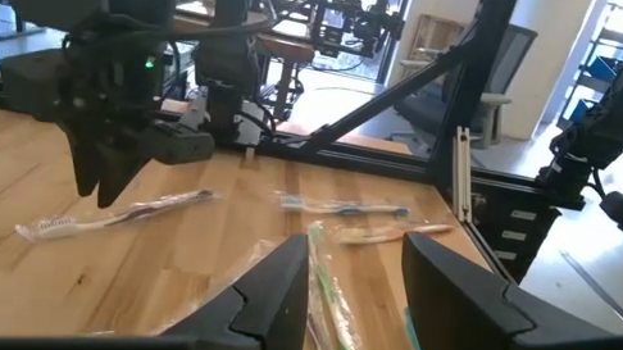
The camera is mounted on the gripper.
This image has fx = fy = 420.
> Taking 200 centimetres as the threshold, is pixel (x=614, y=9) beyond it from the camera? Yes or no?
Yes.
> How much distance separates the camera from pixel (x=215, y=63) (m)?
0.583 metres.
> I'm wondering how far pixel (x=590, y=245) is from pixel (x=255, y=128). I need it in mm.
Roughly 2674 millimetres in a straight line.
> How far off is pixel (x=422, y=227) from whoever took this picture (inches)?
It's 21.2 inches away.
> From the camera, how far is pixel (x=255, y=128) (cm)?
65.1 centimetres or so.
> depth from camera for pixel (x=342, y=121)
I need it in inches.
24.9 inches from the camera.
